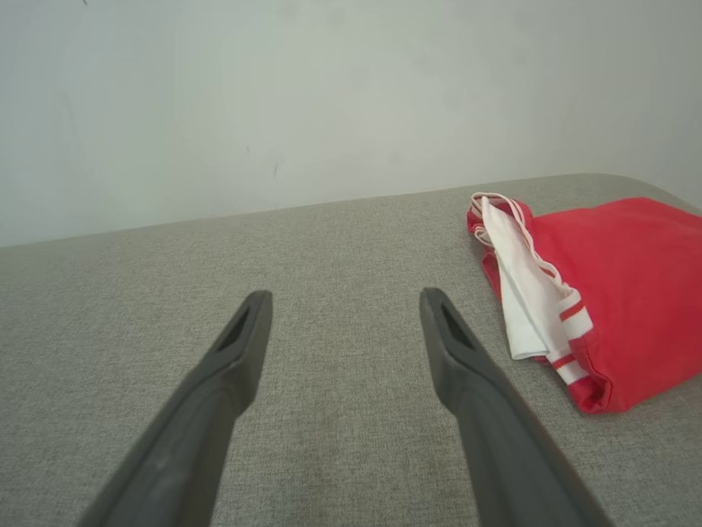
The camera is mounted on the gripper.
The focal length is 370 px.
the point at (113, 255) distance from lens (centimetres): 35.8
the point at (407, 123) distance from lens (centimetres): 52.6
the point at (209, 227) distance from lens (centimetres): 40.5
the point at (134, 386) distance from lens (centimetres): 21.6
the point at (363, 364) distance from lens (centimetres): 21.1
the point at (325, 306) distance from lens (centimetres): 25.4
